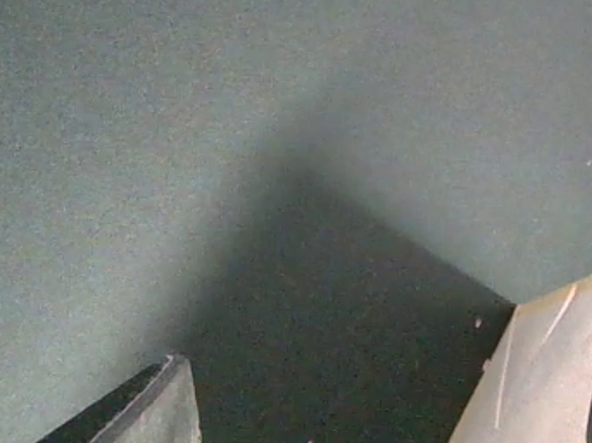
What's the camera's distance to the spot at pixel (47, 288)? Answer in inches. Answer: 6.7 in.
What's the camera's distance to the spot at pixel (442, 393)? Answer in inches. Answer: 9.6 in.
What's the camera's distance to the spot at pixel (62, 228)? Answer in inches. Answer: 6.7 in.
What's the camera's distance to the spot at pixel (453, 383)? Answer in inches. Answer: 9.6 in.
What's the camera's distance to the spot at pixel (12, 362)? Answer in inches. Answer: 6.6 in.
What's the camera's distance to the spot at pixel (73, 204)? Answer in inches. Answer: 6.7 in.
